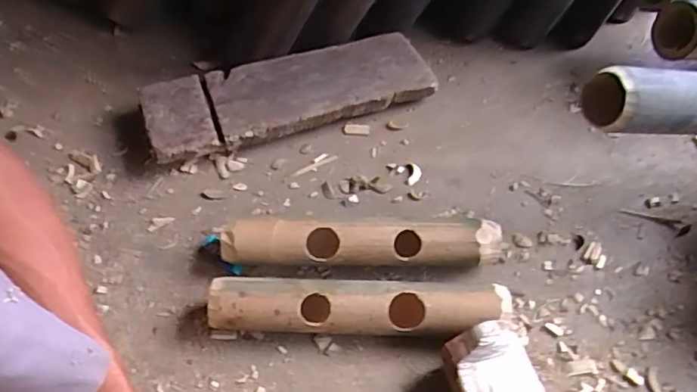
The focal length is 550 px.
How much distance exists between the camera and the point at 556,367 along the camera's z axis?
0.51 m

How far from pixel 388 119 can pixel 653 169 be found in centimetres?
31.5

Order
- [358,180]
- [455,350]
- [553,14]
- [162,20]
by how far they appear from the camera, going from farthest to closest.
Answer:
[162,20] → [553,14] → [358,180] → [455,350]

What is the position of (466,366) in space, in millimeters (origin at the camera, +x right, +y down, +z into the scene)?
(97, 141, 455)

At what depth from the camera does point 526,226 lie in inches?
23.47

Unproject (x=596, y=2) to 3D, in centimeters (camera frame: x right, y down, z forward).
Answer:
(30.9, -24.0, 68.6)

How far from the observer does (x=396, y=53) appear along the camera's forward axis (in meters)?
0.69

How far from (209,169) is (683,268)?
51.7cm

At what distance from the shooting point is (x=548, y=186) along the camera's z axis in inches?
24.58

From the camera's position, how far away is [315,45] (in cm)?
70.5

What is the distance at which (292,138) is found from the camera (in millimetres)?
647

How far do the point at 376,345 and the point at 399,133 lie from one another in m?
0.27

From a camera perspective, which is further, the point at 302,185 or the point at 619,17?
the point at 619,17

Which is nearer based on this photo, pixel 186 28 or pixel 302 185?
pixel 302 185

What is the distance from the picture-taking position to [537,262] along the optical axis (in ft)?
1.87

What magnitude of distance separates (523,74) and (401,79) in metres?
0.18

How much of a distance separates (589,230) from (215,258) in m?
0.40

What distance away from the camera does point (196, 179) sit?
61.7 cm

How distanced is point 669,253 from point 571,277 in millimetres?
114

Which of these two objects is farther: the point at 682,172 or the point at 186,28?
the point at 186,28

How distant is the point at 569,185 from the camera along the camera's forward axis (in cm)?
62.7

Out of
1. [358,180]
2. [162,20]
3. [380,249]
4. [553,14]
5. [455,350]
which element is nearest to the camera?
[455,350]

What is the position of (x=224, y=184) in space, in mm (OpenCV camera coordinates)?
(-138, -13, 612)
